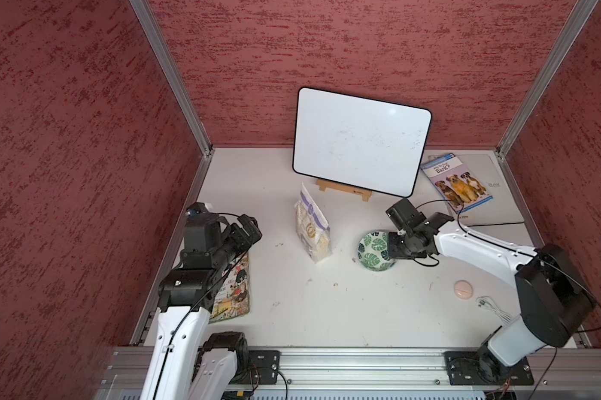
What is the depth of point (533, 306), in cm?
46.0
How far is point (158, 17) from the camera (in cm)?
88.8
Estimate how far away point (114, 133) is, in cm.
76.6
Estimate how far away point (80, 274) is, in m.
0.67
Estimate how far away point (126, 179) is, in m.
0.81
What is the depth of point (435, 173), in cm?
112.3
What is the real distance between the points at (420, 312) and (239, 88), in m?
0.90
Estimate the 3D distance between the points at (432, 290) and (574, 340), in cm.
36.8
